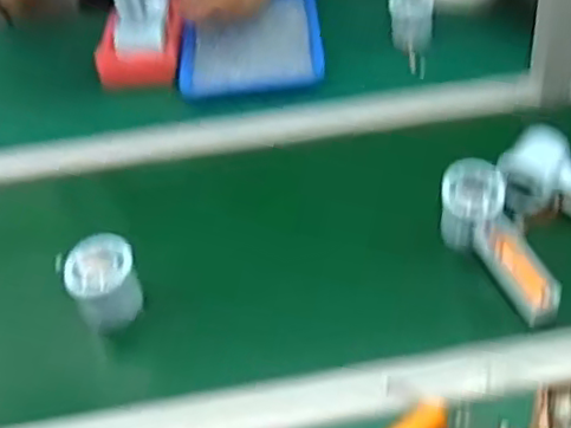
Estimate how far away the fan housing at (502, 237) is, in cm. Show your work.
Edges: (450, 164), (535, 327)
Real size: about 16.8 cm
Apparent size = sqrt((535 - 450)^2 + (327 - 164)^2) = 184 px
Focal length: about 740 px
Distance = focal length * real size / apparent size = 740 * 16.8 / 184 = 67.6 cm
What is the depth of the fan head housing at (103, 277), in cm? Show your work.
Edges: (103, 232), (103, 333)
Real size: about 9.0 cm
Apparent size = 333 - 232 = 101 px
Distance = focal length * real size / apparent size = 740 * 9.0 / 101 = 65.9 cm
